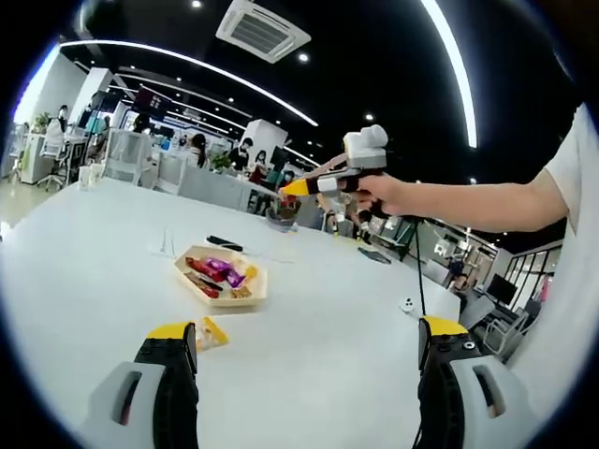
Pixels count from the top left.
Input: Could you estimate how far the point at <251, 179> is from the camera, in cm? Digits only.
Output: 405.7
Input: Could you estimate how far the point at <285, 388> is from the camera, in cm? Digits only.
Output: 21.1
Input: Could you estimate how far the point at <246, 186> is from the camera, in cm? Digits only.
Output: 119.9
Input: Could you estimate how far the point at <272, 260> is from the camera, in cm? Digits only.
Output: 64.6
